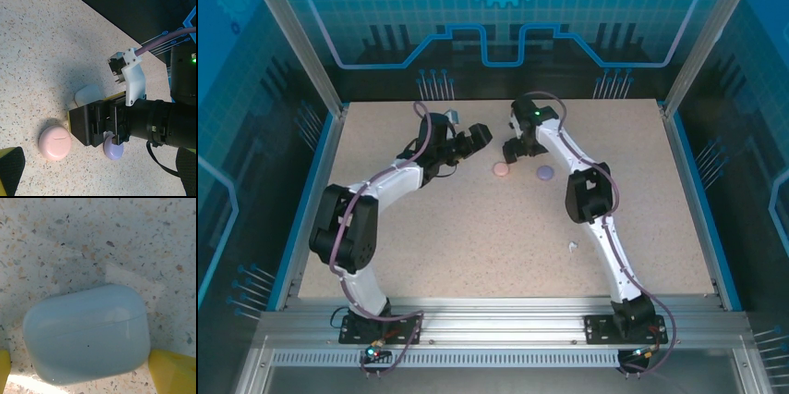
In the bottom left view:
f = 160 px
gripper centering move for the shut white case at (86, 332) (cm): 0.3 right, then 2.4 up
